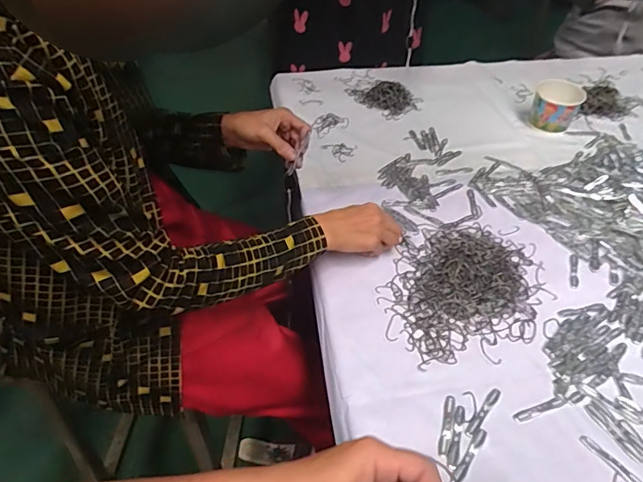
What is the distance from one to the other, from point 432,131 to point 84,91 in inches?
26.55

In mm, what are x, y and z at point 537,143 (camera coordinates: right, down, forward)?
(427, -193, 927)

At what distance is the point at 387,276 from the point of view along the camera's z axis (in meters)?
0.66

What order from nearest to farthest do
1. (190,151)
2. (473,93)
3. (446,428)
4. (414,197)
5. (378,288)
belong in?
(446,428), (378,288), (190,151), (414,197), (473,93)

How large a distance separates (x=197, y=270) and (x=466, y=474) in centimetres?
35.2

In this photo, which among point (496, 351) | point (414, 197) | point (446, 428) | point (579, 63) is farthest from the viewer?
point (579, 63)

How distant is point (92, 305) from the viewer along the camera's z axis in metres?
0.58

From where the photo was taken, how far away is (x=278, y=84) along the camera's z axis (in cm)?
110.9

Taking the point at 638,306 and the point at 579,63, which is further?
the point at 579,63

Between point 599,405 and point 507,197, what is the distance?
369 mm

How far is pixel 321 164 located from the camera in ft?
2.84

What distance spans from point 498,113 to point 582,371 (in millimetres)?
628

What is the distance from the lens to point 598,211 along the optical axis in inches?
29.88

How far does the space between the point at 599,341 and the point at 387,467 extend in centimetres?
41.0

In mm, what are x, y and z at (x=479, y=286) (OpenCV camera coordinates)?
(216, 62, 641)

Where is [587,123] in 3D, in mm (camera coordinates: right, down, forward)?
(555, -244, 978)

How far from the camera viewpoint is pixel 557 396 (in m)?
0.54

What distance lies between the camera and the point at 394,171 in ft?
2.76

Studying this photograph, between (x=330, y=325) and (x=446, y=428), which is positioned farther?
(x=330, y=325)

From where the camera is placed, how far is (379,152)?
88.4 cm

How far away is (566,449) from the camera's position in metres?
0.49

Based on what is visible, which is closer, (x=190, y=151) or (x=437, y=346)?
(x=437, y=346)

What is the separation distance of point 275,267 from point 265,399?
0.25 metres
